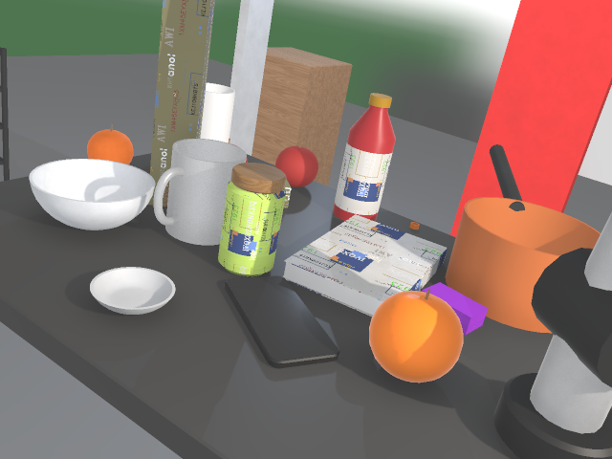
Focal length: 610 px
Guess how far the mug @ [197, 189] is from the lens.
69.5 centimetres.
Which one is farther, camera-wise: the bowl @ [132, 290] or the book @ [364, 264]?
The book.
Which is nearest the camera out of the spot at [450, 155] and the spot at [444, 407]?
The spot at [444, 407].
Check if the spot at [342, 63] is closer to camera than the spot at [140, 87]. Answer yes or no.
Yes.
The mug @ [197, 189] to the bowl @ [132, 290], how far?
15.0 centimetres.
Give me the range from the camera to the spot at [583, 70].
191.2 centimetres.
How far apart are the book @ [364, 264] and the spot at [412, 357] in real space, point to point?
20.5 centimetres.
